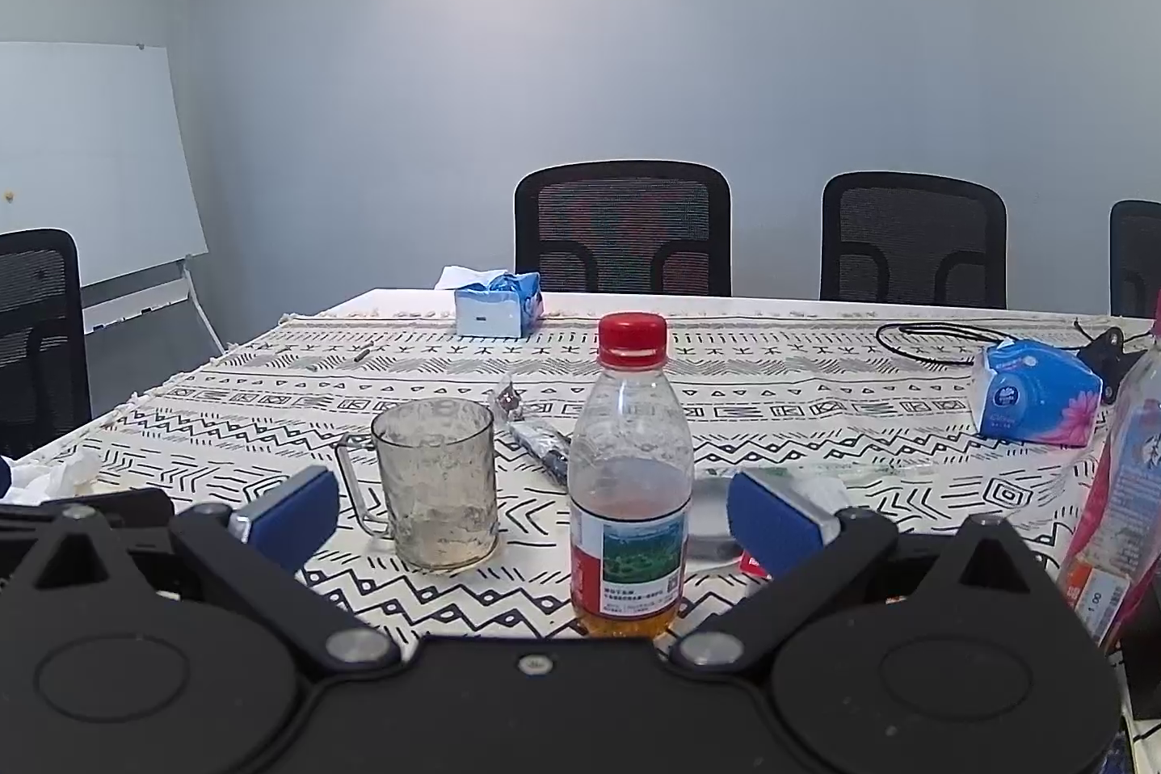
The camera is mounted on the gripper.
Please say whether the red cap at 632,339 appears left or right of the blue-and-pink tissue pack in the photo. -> left
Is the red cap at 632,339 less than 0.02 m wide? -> no
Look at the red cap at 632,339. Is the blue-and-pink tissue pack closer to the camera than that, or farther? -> farther
